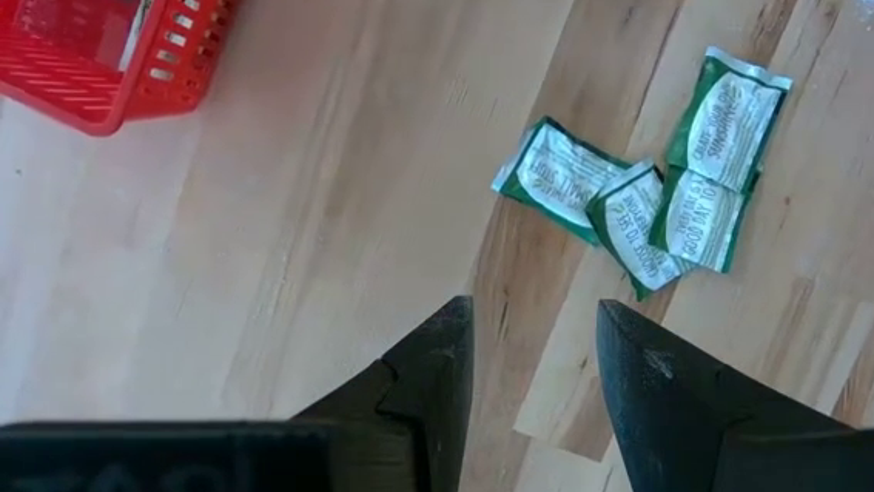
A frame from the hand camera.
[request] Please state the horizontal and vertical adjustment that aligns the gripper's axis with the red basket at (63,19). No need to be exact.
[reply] Left by 0.20 m, up by 0.07 m
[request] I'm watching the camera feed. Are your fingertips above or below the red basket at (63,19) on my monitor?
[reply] Below
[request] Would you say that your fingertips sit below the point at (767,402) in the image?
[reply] No
